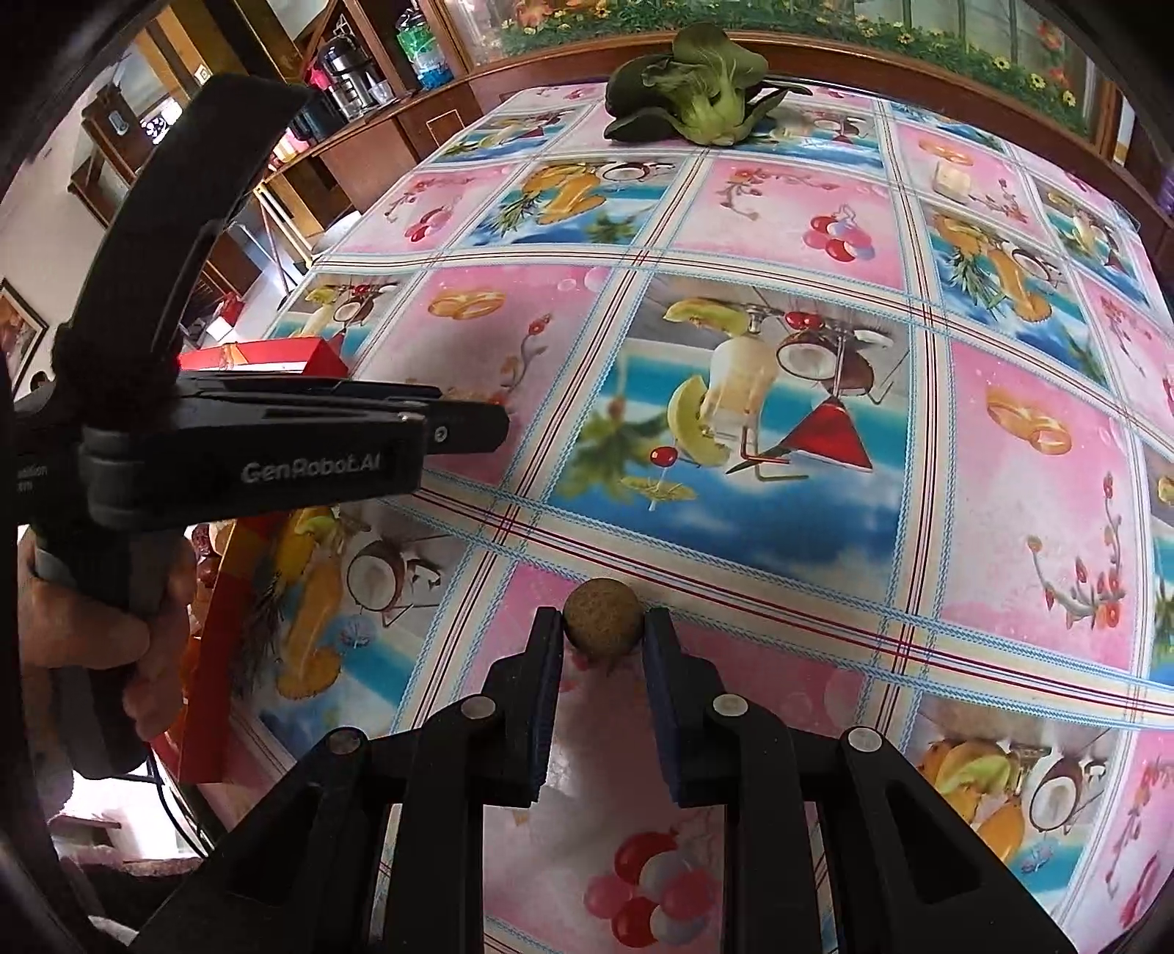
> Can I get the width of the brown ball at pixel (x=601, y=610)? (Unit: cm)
2.1
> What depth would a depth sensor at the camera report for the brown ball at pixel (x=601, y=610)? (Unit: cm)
11.4
